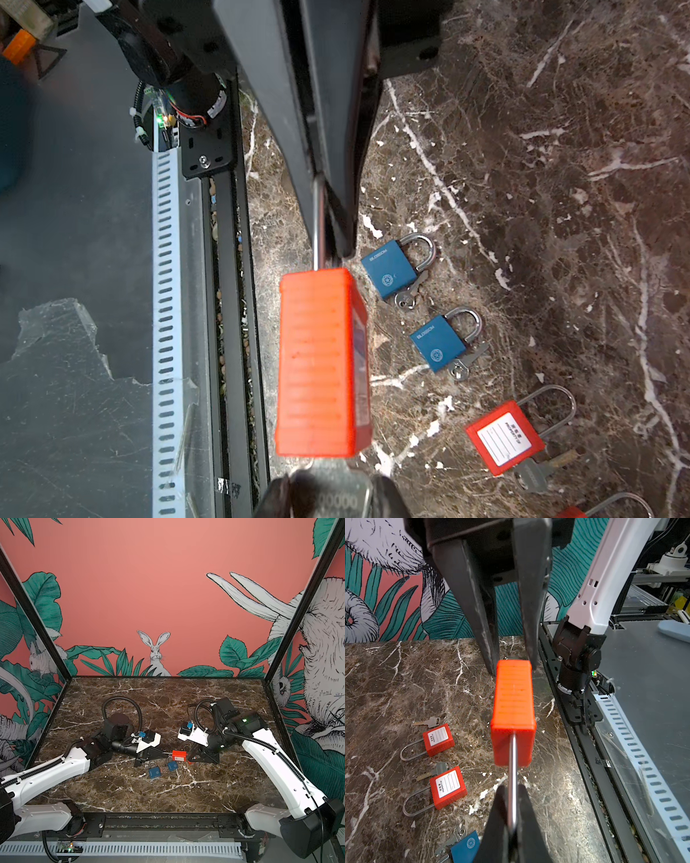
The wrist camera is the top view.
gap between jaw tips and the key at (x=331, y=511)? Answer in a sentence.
Measured from the fingertips, the key at (x=331, y=511) is 0.2 inches away.
